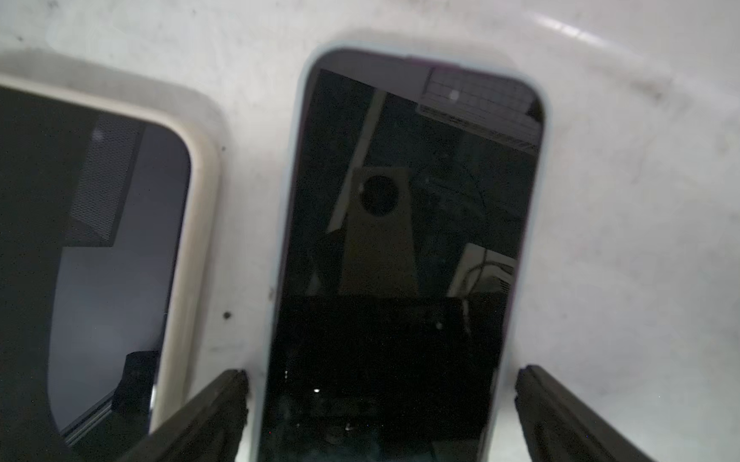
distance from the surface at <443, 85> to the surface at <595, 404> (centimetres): 11.4
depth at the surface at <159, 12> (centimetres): 8.5
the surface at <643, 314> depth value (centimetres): 9.6
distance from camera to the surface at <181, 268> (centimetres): 8.8
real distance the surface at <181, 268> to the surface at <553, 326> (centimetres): 12.1
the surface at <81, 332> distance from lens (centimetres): 8.9
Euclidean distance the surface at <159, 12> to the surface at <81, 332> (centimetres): 9.2
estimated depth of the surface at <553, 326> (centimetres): 9.6
